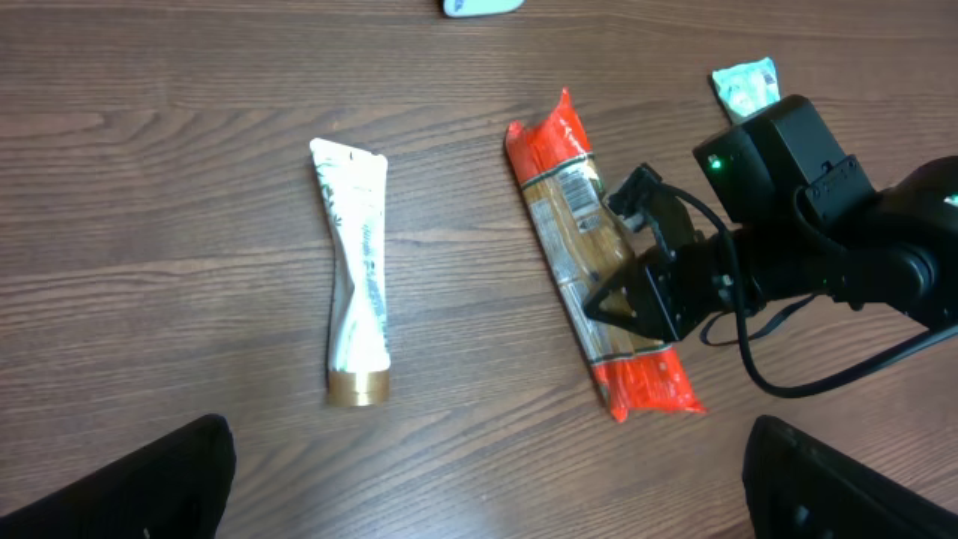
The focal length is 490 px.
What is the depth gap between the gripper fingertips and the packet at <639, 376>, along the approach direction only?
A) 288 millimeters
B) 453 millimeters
A)
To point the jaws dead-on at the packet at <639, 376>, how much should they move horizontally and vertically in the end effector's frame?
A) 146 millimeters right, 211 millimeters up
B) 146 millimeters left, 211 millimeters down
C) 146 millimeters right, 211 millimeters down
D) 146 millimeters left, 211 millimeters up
C)
